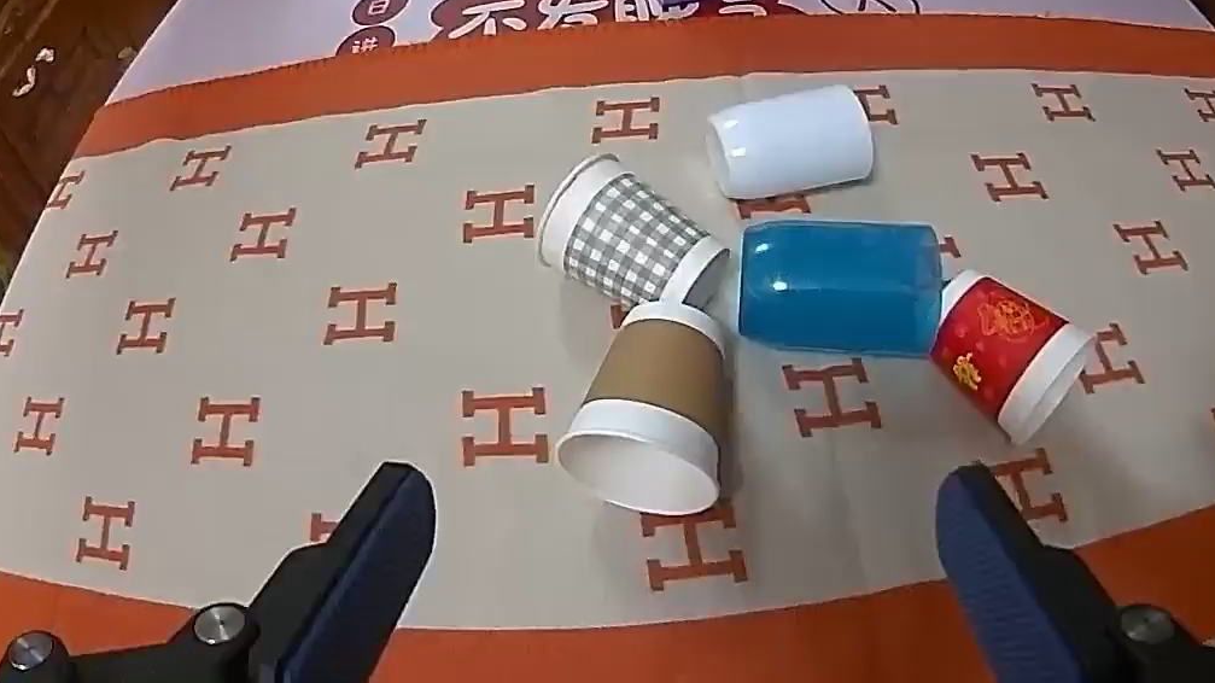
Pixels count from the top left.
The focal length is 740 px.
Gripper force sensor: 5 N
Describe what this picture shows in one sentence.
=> Five cups of different colours and patterns lie on a beige and orange cloth printed with the letter H, with two dark gripper fingers in the foreground.
Can you estimate how long the white cup at (792, 140) is? [inches] Roughly is fine.
=> 4
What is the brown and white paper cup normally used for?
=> Holding drinks
Which lies at the greater depth: the white cup at (792, 140) or the grey checked cup at (629, 235)?
=> white cup
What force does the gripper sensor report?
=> 5 N
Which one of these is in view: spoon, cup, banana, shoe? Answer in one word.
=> Cup
